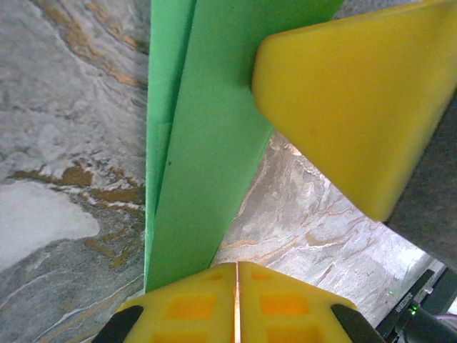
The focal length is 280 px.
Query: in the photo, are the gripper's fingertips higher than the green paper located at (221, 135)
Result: no
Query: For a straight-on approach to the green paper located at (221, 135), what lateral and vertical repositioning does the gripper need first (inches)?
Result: 0.2 left, then 1.9 up
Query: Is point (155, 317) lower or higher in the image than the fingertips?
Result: lower
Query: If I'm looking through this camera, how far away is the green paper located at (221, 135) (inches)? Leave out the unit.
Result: 2.8
